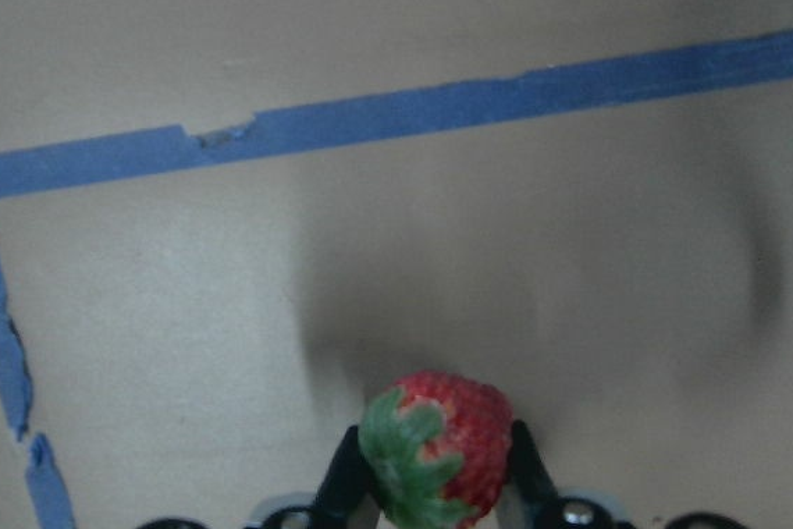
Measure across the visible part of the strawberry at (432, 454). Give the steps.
Real size ≈ 3.0 cm
Opposite edges: (360, 447), (505, 462)
Size in the image = √((505 - 360)² + (462 - 447)²) = 146 px
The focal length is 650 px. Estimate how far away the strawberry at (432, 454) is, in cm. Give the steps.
Depth = focal length × real size / size in the image = 650 × 3.0 / 146 = 13.4 cm
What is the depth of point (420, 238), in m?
0.15
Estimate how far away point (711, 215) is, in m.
0.14
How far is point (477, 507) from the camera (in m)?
0.13
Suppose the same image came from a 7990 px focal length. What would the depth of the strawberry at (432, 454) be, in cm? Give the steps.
Depth = focal length × real size / size in the image = 7990 × 3.0 / 146 = 164.2 cm
